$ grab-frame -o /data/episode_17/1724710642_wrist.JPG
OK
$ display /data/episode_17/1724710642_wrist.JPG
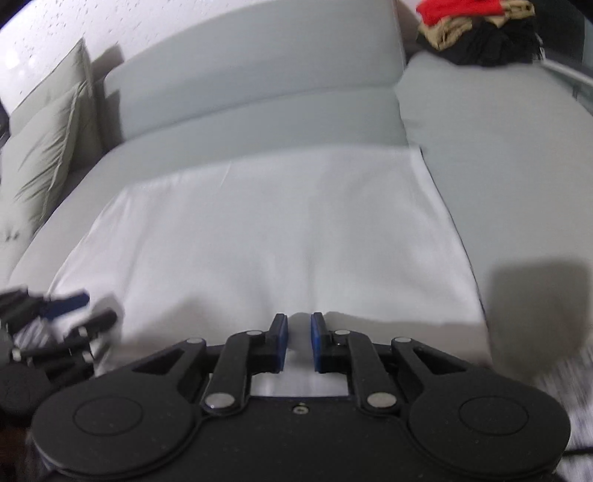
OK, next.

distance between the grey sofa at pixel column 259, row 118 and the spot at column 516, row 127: 419 millimetres
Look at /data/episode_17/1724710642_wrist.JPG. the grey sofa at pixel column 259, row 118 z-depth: 458 millimetres
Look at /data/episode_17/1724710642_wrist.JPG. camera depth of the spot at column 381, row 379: 66 millimetres
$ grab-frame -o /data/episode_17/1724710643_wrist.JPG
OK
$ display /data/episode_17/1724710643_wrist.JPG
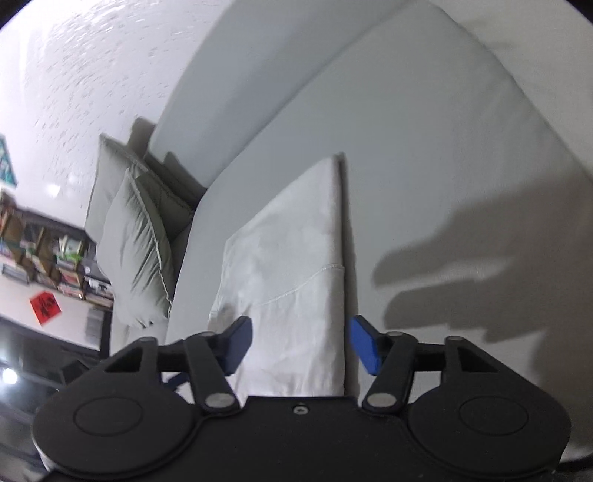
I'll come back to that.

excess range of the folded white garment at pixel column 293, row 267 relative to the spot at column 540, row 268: 157 millimetres
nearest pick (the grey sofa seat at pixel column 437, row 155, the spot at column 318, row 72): The grey sofa seat at pixel column 437, row 155
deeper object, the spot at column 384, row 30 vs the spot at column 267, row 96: The spot at column 267, row 96
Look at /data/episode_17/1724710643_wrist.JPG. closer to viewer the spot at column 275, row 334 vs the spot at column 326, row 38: The spot at column 275, row 334
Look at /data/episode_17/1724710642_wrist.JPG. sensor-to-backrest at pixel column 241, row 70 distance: 492 millimetres
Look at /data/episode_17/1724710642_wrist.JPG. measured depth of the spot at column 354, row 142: 341 millimetres
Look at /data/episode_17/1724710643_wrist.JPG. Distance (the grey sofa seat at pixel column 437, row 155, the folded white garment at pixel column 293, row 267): 157 millimetres
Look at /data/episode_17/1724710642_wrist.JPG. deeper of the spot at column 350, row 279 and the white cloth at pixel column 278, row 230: The white cloth at pixel column 278, row 230
